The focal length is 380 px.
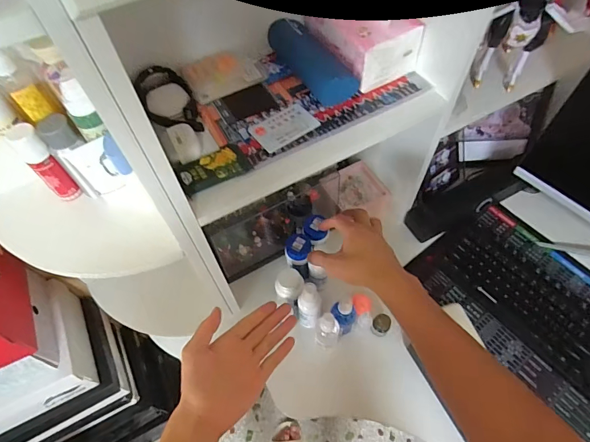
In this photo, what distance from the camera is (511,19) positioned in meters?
0.549

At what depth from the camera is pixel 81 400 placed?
849 mm

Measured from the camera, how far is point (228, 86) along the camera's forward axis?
1.812ft

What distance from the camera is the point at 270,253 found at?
764 millimetres

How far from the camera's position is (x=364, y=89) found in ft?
1.770

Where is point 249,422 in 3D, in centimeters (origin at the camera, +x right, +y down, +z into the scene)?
(-15.8, 69.3, 129.6)

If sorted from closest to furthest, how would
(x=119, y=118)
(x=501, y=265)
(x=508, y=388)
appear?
1. (x=119, y=118)
2. (x=508, y=388)
3. (x=501, y=265)

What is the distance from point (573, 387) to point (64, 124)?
33.44 inches

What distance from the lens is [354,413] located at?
668mm

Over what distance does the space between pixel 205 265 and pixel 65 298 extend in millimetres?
522

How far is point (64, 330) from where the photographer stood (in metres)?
0.772

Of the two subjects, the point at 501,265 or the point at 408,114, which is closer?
the point at 408,114

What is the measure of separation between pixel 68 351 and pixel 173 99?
1.891 feet

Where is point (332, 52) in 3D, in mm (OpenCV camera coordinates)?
(54, -243, 545)

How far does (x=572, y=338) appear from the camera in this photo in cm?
65.5

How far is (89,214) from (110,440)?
2.700 feet

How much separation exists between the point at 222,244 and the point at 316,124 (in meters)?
0.310

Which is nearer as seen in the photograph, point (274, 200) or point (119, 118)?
point (119, 118)

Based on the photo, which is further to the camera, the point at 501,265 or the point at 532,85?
the point at 501,265

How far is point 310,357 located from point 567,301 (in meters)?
0.463

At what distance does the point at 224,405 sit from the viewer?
0.429m

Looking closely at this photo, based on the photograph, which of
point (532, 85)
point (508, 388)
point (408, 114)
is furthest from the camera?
point (532, 85)

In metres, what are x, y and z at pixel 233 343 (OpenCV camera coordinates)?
(-0.078, 0.155, 0.477)
